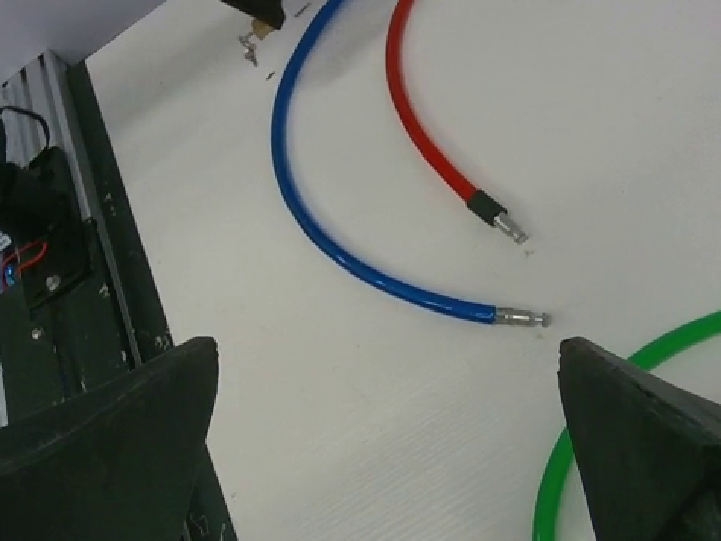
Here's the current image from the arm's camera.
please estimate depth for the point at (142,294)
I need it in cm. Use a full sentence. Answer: The point at (142,294) has a depth from the camera of 53.9 centimeters.
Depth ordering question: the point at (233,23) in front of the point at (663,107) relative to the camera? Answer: no
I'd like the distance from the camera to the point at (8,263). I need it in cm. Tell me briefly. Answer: The point at (8,263) is at a depth of 61.4 centimeters.
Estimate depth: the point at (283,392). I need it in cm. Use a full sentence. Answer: The camera is separated from the point at (283,392) by 42.8 centimeters.
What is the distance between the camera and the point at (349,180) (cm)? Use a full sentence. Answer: The point at (349,180) lies at roughly 49.4 centimeters from the camera.
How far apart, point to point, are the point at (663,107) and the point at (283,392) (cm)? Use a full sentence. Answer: In the real scene, the point at (663,107) and the point at (283,392) are separated by 33.8 centimeters, point to point.
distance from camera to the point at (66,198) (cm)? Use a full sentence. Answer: By my estimate, the point at (66,198) is 60.7 centimeters from the camera.
